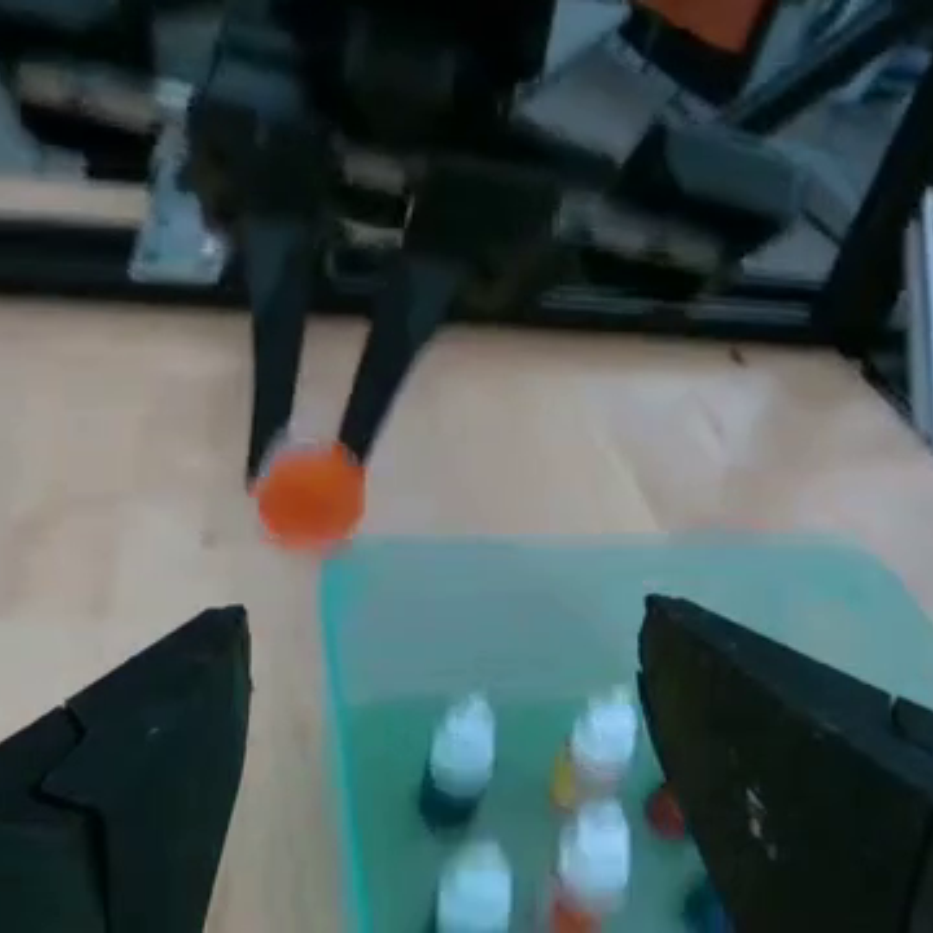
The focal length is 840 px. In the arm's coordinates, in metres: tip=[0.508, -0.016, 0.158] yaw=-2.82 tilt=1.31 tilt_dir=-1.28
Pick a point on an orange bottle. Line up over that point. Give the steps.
Orange bottle: pixel (309, 493)
Where the gripper would land: below the picture
Offset right in the picture ≈ -0.017 m
Offset up in the picture ≈ 0.049 m
Picture right, in the arm's axes = (cos(yaw), sin(yaw)) = (cos(-2.82), sin(-2.82)) = (-0.949, -0.316)
Picture up, in the arm's axes = (-sin(yaw), cos(yaw)) = (0.316, -0.949)
Move = offset right × picture right + offset up × picture up = -0.017 × (-0.949, -0.316) + 0.049 × (0.316, -0.949) = (0.032, -0.041) m
Target = tip + move = (0.508, -0.016) + (0.032, -0.041) = (0.540, -0.057) m
Distance to move = √(0.032² + (-0.041)²) = 0.052 m
Lined up already (within 0.02 m)? 0.052 ≥ 0.02, so no
